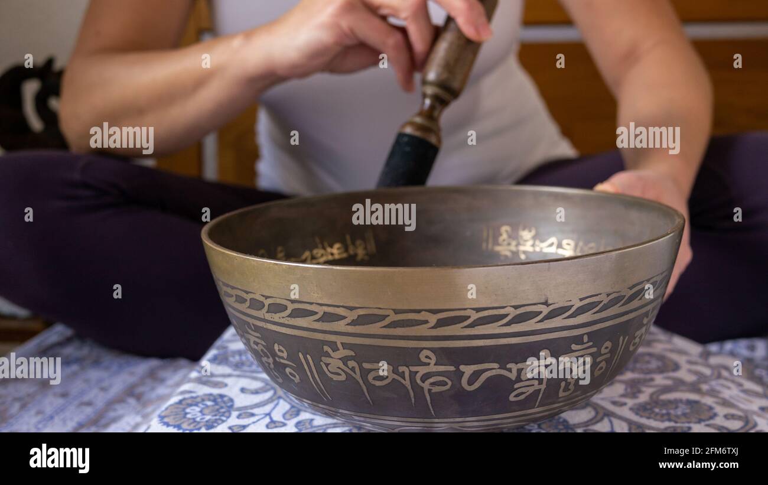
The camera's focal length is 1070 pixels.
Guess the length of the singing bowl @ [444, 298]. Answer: About 21 cm, I think.
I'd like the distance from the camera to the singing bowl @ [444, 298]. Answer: Looks like 49 cm.
